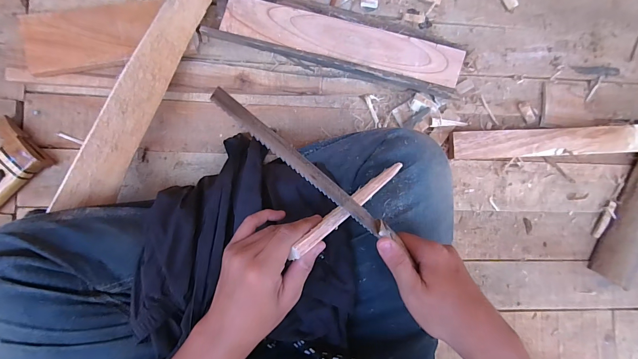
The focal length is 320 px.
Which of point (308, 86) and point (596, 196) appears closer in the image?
point (308, 86)

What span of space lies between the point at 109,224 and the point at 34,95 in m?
0.33

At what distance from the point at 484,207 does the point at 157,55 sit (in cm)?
59.7

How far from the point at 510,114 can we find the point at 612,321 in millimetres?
437

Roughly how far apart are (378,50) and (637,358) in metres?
0.75

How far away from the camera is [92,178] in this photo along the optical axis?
1.393ft

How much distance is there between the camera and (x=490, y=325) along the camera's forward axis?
0.885 feet

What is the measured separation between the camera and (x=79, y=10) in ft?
1.65

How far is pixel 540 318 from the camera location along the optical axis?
592 millimetres

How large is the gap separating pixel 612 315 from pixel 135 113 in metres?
0.90

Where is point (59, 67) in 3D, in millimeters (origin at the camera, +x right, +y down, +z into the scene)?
(-392, -168, 482)

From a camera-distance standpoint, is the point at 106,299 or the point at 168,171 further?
the point at 168,171

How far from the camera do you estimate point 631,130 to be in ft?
1.82

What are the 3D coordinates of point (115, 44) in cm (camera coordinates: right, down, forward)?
(-31.8, -21.1, 49.9)

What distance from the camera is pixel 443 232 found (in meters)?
0.39

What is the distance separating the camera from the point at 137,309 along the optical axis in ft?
1.05

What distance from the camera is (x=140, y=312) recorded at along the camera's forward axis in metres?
0.32

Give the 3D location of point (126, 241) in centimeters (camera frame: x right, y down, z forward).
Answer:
(-20.8, 6.7, 34.6)

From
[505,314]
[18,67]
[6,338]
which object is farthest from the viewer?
[505,314]

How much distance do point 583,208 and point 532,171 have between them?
0.401 feet

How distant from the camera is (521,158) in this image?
0.60 m

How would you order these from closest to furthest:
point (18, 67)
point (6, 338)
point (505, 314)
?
point (6, 338) → point (18, 67) → point (505, 314)
